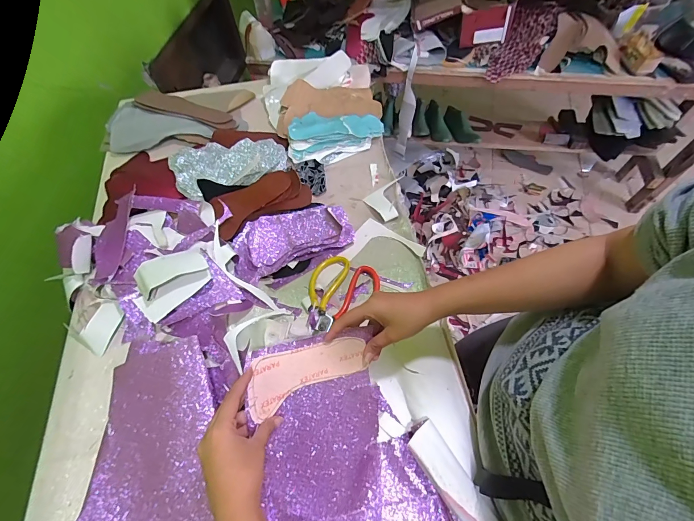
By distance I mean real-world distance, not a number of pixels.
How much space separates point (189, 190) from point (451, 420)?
1.970 ft

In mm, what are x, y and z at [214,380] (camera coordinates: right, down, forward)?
(-195, 176, 510)

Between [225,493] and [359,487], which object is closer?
[225,493]

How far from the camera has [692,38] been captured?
1104 mm

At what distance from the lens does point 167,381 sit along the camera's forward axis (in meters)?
0.490

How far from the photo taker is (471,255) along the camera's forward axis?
1.455 meters

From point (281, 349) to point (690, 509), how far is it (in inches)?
14.72

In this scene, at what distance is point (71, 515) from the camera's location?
0.446 meters

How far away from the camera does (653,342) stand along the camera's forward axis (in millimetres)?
210

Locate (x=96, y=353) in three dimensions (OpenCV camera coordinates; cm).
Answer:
(-39.7, 14.8, 55.0)

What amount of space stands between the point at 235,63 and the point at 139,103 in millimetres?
1164

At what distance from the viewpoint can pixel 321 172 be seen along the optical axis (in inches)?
27.88

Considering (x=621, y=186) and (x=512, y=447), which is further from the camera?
(x=621, y=186)

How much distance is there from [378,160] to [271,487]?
59.4 centimetres

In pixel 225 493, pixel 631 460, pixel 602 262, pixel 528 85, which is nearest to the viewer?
pixel 631 460

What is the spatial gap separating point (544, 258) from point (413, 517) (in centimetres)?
35.4

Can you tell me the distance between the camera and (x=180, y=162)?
68.8cm

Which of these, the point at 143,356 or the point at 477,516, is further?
the point at 143,356

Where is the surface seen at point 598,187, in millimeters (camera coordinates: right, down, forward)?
(1173, -341, 1619)

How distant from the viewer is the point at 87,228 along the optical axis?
61.5 cm

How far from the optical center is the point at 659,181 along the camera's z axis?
1.367 m

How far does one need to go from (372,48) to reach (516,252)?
3.187 feet

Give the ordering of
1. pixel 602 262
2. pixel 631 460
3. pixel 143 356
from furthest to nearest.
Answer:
1. pixel 143 356
2. pixel 602 262
3. pixel 631 460
